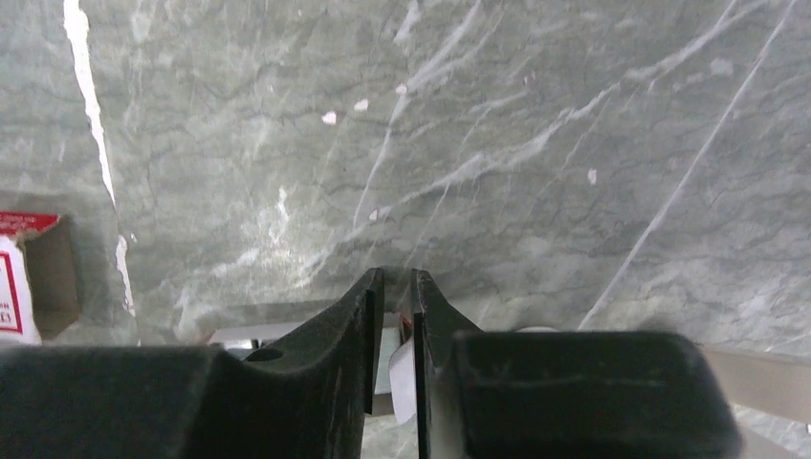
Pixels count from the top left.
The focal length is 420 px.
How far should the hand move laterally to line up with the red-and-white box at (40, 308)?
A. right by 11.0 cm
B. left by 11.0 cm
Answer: B. left by 11.0 cm
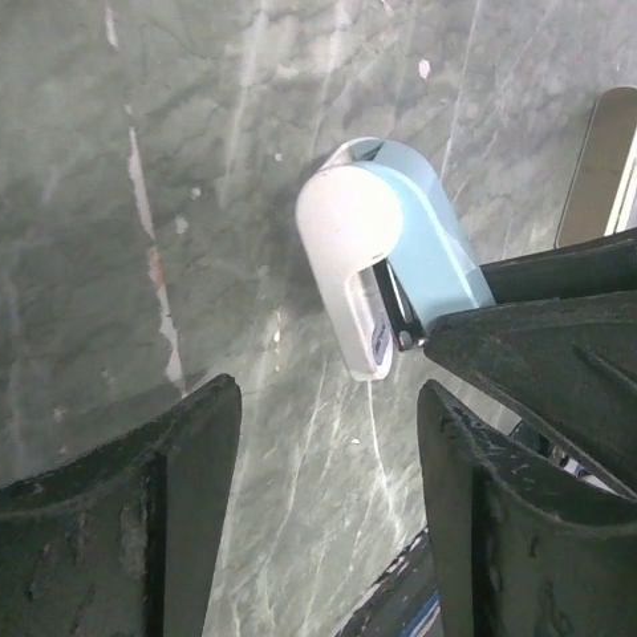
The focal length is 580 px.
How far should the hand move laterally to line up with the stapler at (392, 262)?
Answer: Right by 1.6 cm
